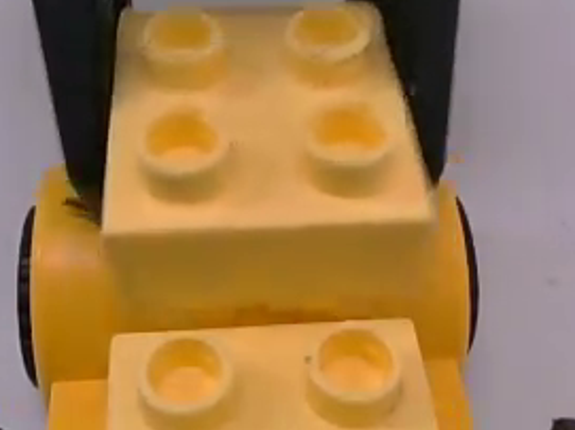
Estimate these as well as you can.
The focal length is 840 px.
(1) Is it the surface at (376, 41) or the surface at (474, 147) that's farther from the camera? Format: JSON
Solution: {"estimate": "surface at (474, 147)"}
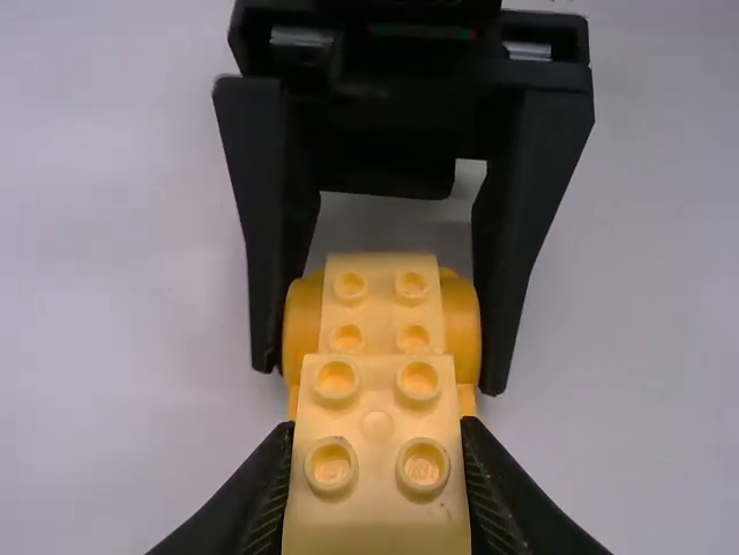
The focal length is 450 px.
(2) Is it the surface at (178, 257) or the raised four-stud block near (379, 422) that's farther from the camera? Format: JSON
Solution: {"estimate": "surface at (178, 257)"}
